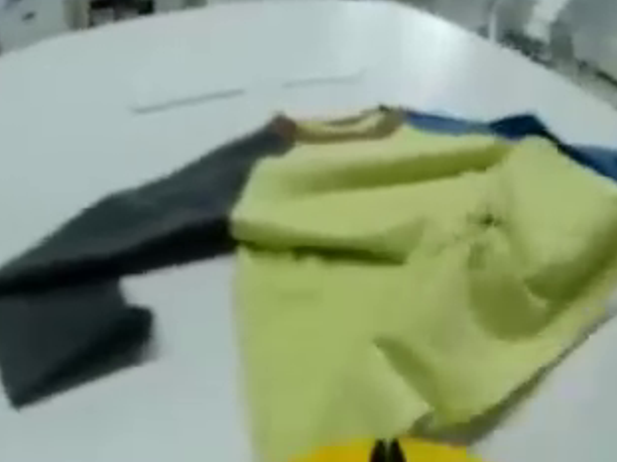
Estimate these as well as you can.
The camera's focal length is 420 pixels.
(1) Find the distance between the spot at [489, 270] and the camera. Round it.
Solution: 22 cm
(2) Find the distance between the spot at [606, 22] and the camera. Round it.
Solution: 316 cm
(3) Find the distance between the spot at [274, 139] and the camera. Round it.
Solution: 37 cm
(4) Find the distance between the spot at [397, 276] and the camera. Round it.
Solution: 24 cm
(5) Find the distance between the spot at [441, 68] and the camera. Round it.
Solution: 60 cm
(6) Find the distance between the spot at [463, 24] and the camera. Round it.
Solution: 230 cm
